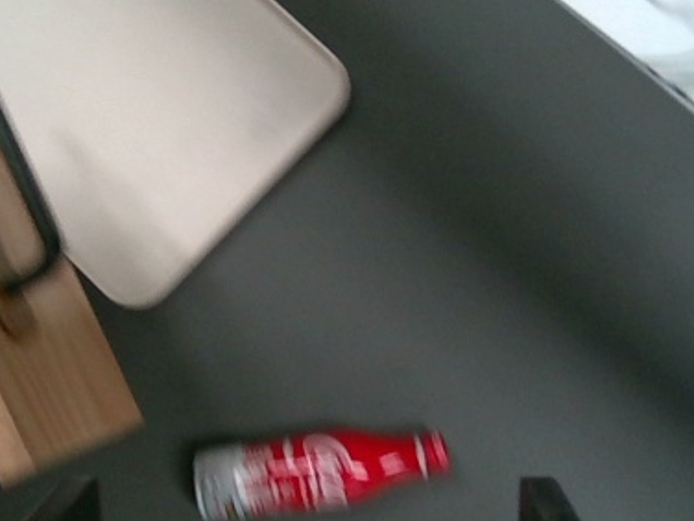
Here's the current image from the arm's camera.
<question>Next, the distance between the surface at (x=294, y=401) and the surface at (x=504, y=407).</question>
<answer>6.7 inches</answer>
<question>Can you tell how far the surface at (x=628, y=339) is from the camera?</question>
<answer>22.7 inches</answer>
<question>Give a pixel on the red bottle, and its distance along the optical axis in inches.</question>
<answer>(x=322, y=472), 21.0 inches</answer>
